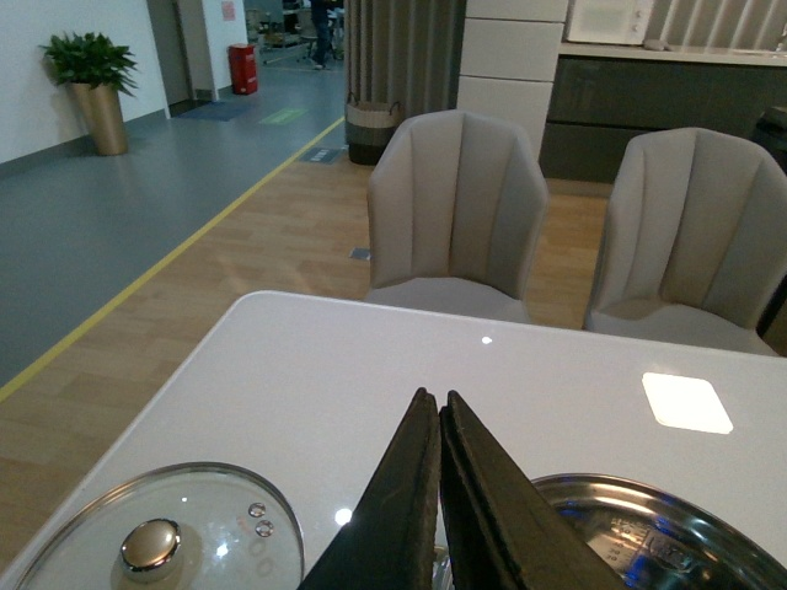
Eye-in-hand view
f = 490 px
**Question:** Horizontal and vertical move so the jaws point at the knob near (149, 550) in cm? Answer in JSON. Positive means right and up.
**Answer:** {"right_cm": -20.0, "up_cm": -29.2}

**Question:** What's the approach-axis offset to the knob near (149, 550) from the fingertips in cm? Answer in JSON.
**Answer:** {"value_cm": 15.7}

